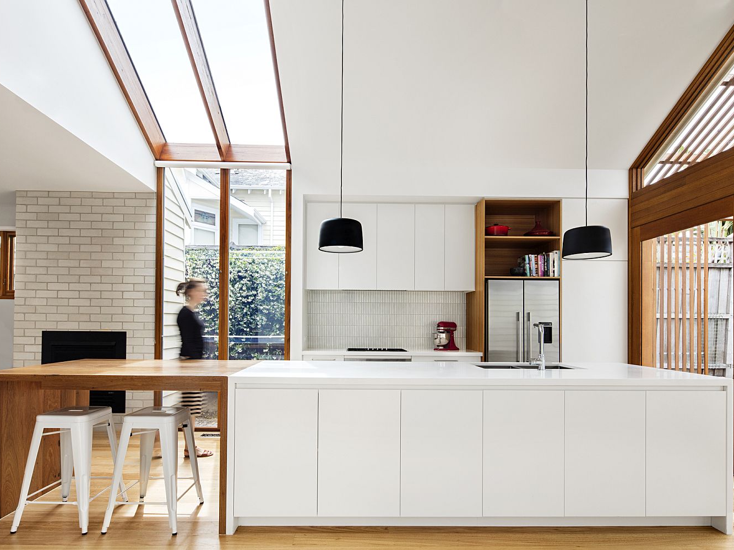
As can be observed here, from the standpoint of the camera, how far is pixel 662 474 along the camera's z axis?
2.96 meters

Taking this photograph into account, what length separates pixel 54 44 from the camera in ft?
10.9

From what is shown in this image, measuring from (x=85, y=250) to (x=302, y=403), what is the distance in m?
3.39

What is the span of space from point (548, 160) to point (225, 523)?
4157 mm

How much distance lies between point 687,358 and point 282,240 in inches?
147

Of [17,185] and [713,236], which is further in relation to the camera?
[17,185]

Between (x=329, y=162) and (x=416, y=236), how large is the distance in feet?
3.76

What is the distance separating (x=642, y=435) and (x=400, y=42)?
310cm

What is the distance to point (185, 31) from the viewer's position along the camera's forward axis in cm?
399

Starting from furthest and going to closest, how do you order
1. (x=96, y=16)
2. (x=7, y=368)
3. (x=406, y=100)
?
(x=7, y=368), (x=406, y=100), (x=96, y=16)

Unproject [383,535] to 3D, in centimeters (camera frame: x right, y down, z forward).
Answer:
(9, 138, 288)

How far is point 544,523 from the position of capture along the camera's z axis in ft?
9.83

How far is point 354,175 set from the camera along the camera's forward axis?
521 cm

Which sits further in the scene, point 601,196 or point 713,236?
point 601,196

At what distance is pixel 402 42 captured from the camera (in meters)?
4.07

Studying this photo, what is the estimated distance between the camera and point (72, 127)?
3.61 metres

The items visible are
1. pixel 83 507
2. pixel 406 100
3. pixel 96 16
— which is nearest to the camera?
pixel 83 507

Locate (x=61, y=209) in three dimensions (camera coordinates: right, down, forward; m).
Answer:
(-2.92, -0.63, 5.16)

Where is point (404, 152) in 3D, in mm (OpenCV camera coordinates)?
(352, -1162, 5121)

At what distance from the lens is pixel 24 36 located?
3010 millimetres

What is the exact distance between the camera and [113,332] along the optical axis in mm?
5173

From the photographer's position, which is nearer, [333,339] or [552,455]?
[552,455]

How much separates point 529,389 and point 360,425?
37.1 inches
